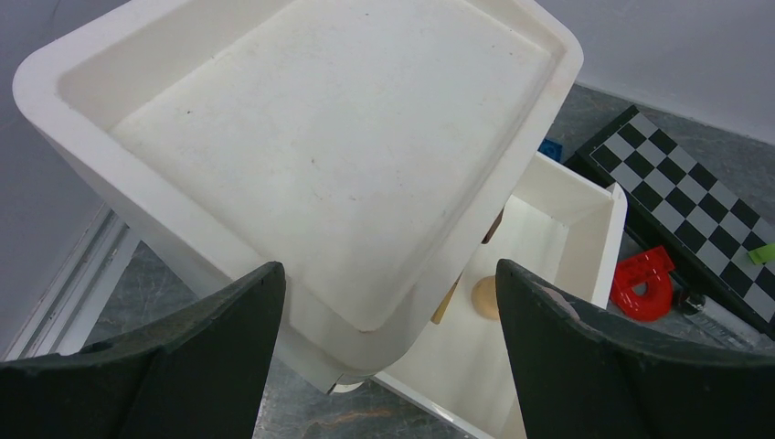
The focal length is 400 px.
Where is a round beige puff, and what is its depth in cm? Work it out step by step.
Location: (483, 293)
Endpoints: (482, 279), (486, 317)
Size in pixels = √((486 - 482)² + (317 - 279)²) = 38 px
True size ≈ 3.3 cm
Distance = focal length × true size / size in pixels = 400 × 3.3 / 38 = 34.7 cm
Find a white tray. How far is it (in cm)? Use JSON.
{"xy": [557, 235], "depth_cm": 40.6}
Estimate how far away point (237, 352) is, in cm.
10.2
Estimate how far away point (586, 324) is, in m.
0.086
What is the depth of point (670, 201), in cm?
51.6
